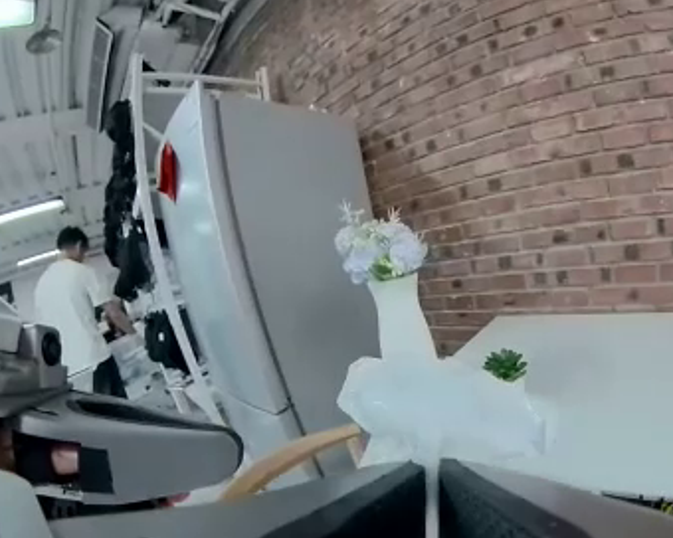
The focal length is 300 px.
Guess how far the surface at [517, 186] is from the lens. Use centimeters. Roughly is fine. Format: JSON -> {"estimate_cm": 74}
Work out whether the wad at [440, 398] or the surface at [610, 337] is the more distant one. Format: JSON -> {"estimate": "surface at [610, 337]"}
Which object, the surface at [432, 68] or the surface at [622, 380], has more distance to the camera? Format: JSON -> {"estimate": "surface at [432, 68]"}
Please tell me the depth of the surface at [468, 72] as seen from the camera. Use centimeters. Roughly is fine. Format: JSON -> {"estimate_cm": 79}
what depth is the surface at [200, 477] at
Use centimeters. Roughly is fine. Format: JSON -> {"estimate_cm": 13}
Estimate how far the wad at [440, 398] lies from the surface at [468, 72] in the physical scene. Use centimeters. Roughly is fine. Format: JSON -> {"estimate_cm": 100}
